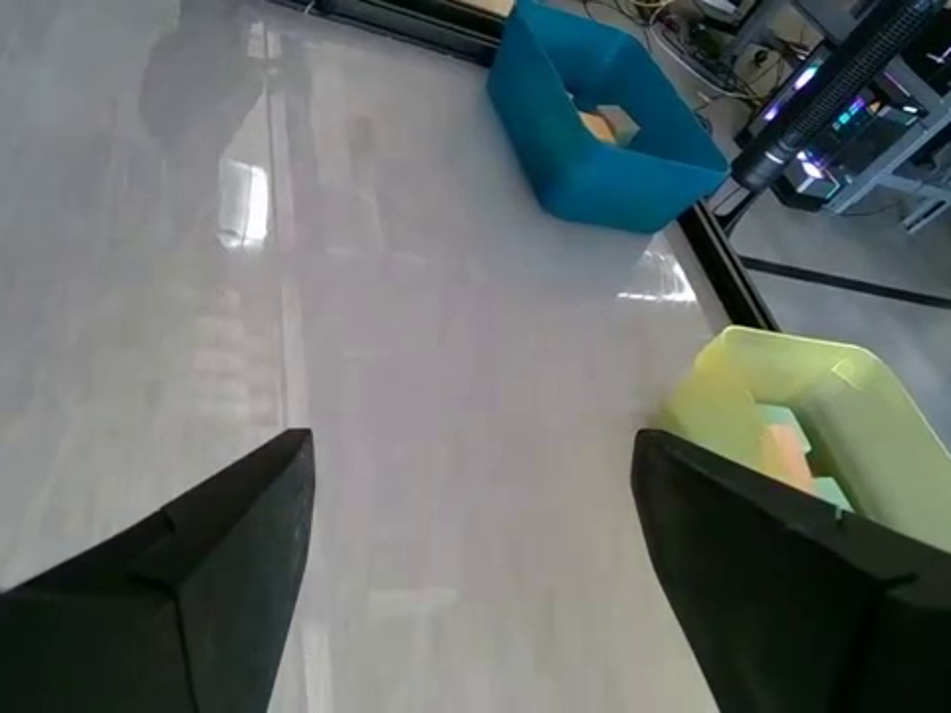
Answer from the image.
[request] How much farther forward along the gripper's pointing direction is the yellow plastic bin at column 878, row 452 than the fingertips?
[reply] 218 mm
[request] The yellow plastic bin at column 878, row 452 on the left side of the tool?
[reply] nope
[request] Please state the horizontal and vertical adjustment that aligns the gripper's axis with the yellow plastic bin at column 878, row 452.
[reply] right 254 mm; down 120 mm
